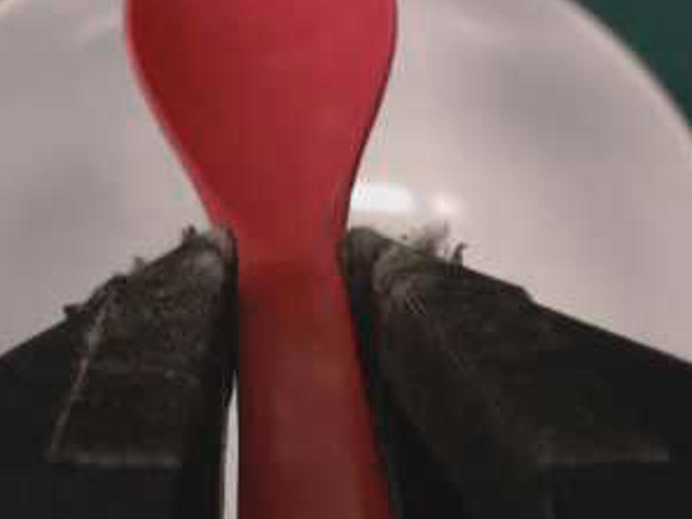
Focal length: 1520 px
**How much distance separates the camera from the point at (104, 68)? Give it in inches. A rough figure will do.**
11 inches.

**How far apart, point to point, are the point at (10, 167) and the point at (104, 68)? Give it in inches. A rough figure will do.**
1 inch.

**Quick check: how far is the point at (679, 344) from the point at (424, 113)? Give it in inches. A rough figure will do.**
3 inches.

**What's the depth to the point at (164, 199)? Give it in inches. A rough figure will do.**
12 inches.

**If I'm looking through this camera, how far away is the point at (97, 160)? Give it in inches. A rough figure will do.**
11 inches.

**Can you tell how far the point at (10, 167) is from the camera? Give it in inches. A rough figure will do.**
11 inches.

